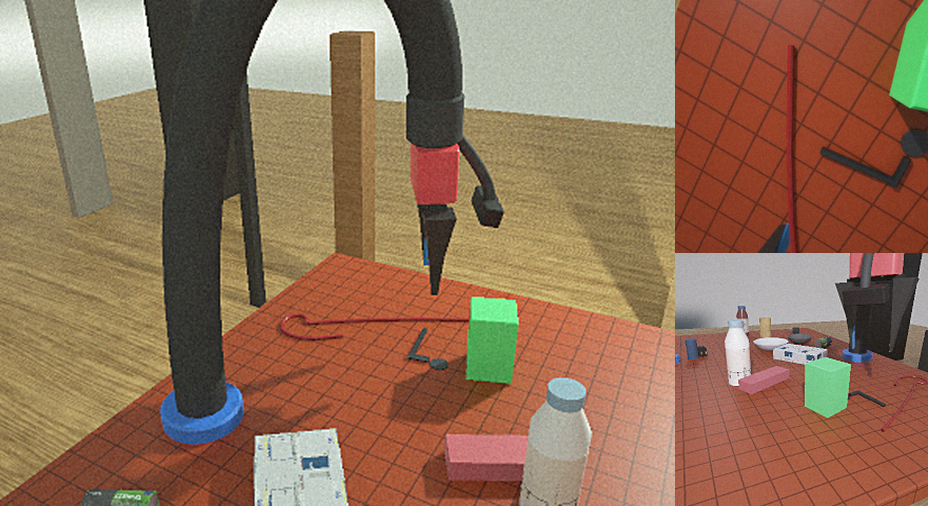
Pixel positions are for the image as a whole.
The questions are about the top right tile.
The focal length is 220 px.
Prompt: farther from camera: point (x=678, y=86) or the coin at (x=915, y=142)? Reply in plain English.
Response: Between the coin at (x=915, y=142) and point (x=678, y=86), the one that lies farther from the camera is point (x=678, y=86).

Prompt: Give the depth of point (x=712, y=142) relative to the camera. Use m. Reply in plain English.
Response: The distance between the lens and point (x=712, y=142) is 0.220 m.

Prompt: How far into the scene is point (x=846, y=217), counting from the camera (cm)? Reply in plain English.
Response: From the viewpoint of this photo, point (x=846, y=217) is 19.9 cm away.

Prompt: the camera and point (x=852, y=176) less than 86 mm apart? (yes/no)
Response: No.

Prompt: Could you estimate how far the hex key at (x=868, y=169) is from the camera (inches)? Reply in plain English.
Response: In camera coordinates, the hex key at (x=868, y=169) has a depth of 7.0 in.

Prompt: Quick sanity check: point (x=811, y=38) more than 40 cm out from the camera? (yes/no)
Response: No.

